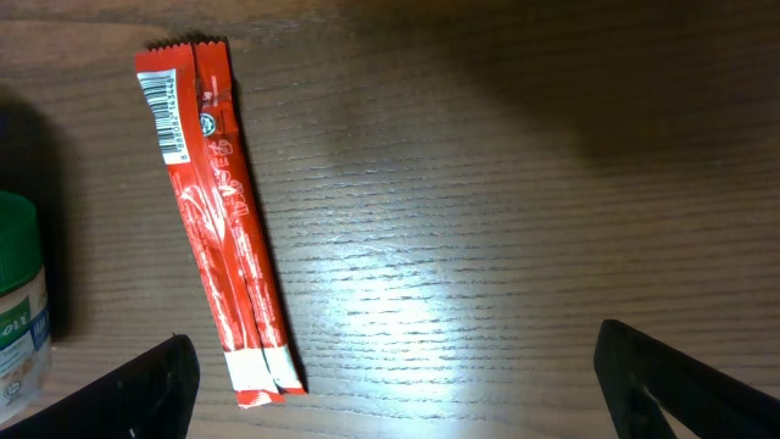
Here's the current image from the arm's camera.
shift to point the jaws at the green cap at <20, 239> - Left 142 millimeters and up 1 millimeter
fingertips → the jar at <26, 343> - 160 millimeters
the green cap at <20, 239> camera range - 151 millimeters
